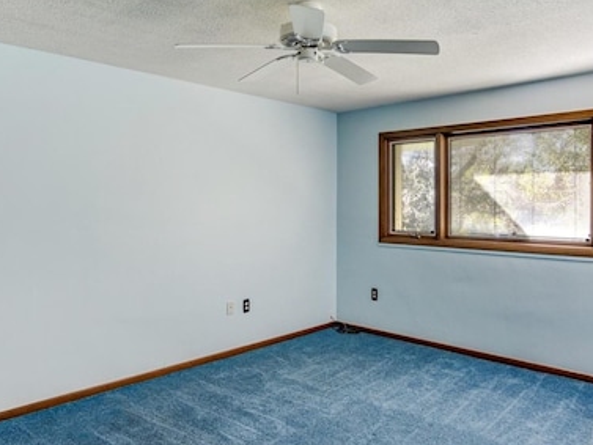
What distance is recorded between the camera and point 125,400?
3.43 metres

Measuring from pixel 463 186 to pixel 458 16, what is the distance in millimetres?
2137

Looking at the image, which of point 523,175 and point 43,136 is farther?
point 523,175

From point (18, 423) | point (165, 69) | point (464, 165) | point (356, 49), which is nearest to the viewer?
point (356, 49)

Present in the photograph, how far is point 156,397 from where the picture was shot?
3.47 meters

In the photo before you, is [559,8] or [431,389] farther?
[431,389]

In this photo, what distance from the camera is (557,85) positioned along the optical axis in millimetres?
3697

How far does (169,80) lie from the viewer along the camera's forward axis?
394 centimetres

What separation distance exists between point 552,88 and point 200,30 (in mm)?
2623

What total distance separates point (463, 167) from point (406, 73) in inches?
48.3

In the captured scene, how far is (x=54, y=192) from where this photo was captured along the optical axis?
3.39 meters

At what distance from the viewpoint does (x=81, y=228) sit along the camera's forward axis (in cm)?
352

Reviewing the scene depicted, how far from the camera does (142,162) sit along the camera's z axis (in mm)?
3810

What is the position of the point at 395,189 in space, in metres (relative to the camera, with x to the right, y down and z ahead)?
(0.98, -0.32, 4.94)

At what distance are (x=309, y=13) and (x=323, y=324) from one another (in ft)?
11.9

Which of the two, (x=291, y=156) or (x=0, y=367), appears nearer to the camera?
(x=0, y=367)

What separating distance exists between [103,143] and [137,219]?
1.91 ft

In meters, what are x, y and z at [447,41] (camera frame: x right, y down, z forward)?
(0.88, -1.05, 2.89)

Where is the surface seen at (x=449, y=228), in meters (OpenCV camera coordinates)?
(1.38, 0.06, 4.49)

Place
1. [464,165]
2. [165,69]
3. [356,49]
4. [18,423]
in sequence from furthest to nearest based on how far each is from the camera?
[464,165] > [165,69] > [18,423] > [356,49]

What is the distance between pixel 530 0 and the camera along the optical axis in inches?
90.7

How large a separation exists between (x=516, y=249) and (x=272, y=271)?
2146mm

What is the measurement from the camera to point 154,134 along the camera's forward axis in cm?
388
